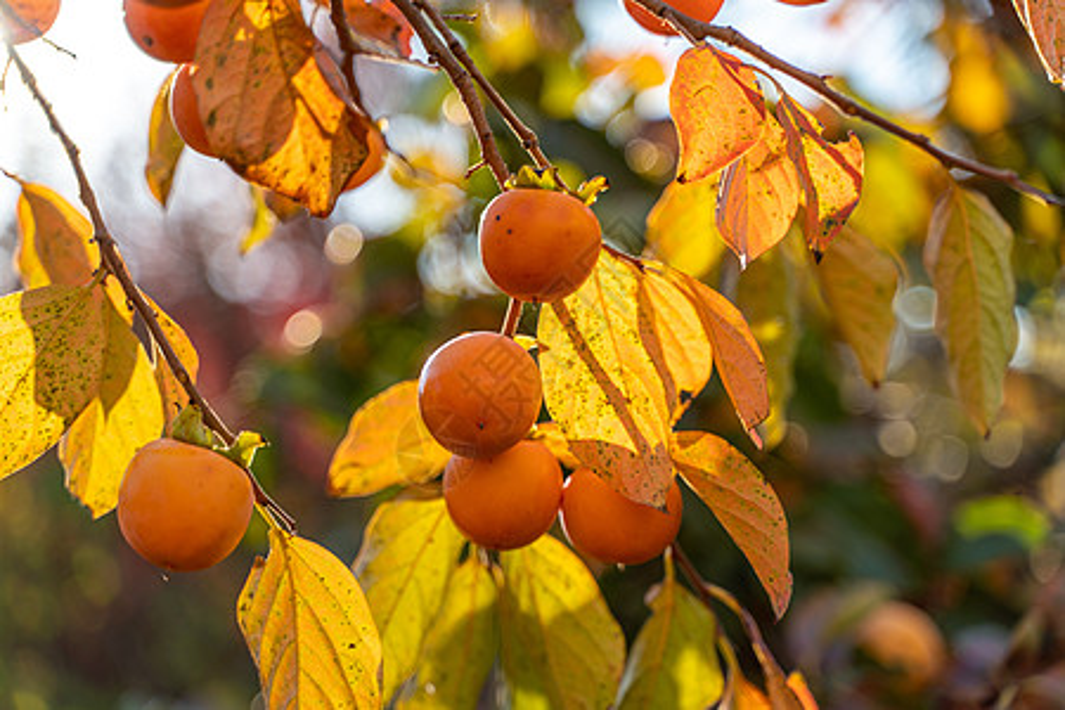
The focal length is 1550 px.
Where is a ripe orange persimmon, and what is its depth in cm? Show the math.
Position in the image: (183, 505)
Endpoints: (124, 479), (242, 531)
Apparent size = √((242 - 124)² + (531 - 479)²) = 129 px
True size ≈ 5.9 cm
Depth = focal length · true size / apparent size = 1550 · 5.9 / 129 = 70.9 cm
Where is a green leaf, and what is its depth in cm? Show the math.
Position in the image: (973, 297)
Endpoints: (959, 188), (985, 431)
Apparent size = √((985 - 959)² + (431 - 188)²) = 244 px
True size ≈ 14.4 cm
Depth = focal length · true size / apparent size = 1550 · 14.4 / 244 = 91.5 cm
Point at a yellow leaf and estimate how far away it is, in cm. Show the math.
Position in the image: (607, 382)
Endpoints: (602, 254), (637, 500)
Apparent size = √((637 - 602)² + (500 - 254)²) = 248 px
True size ≈ 12.1 cm
Depth = focal length · true size / apparent size = 1550 · 12.1 / 248 = 75.6 cm
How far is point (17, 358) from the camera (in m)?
0.751
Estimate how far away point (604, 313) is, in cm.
77.5
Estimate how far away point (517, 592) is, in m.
0.897
